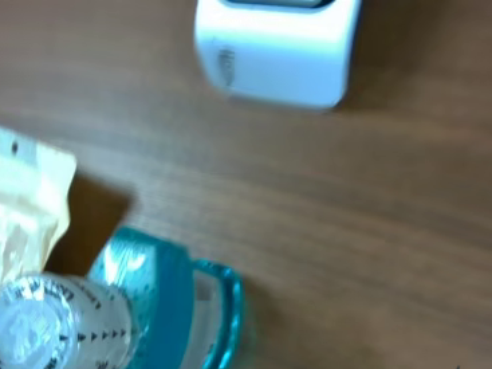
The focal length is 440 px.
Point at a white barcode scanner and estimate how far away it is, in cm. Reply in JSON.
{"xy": [274, 44], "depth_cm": 23.7}
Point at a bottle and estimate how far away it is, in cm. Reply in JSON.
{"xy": [113, 341], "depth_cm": 12.5}
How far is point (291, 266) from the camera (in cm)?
26.6
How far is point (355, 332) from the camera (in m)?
0.248
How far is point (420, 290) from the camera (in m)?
0.242
